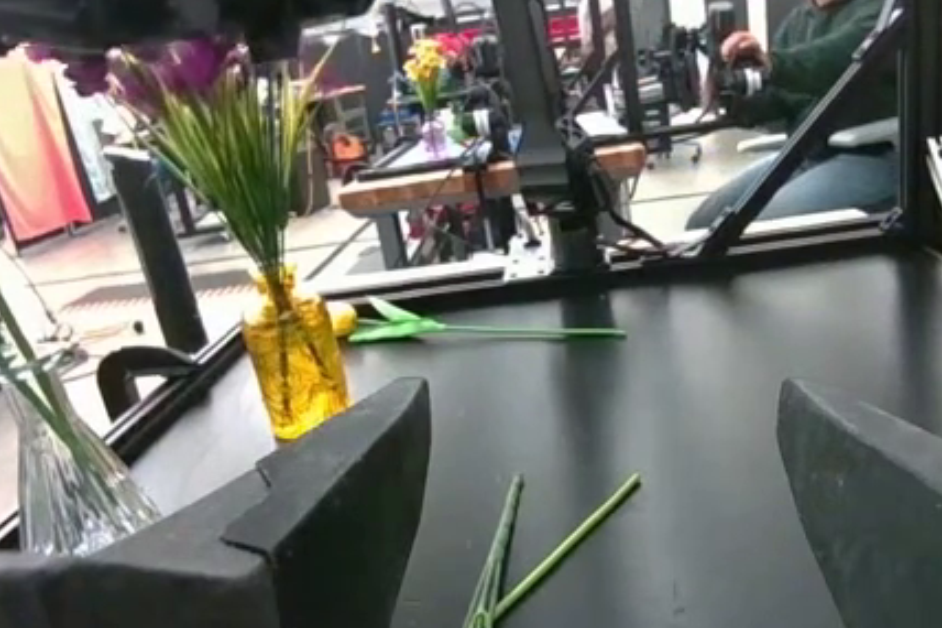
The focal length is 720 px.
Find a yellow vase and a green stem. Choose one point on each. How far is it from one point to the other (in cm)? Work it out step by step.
Yellow vase: pixel (291, 347), depth ≈ 50.9 cm
Green stem: pixel (604, 512), depth ≈ 39.8 cm
Difference across the image ≈ 23.0 cm
Depth difference = 50.9 - 39.8 = 11.1 cm
Distance = sqrt(difference across the image^2 + depth difference^2) = sqrt(23.0^2 + 11.1^2) = 25.5 cm
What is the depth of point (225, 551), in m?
0.058
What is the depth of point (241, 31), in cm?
40.5
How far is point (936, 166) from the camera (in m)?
0.704
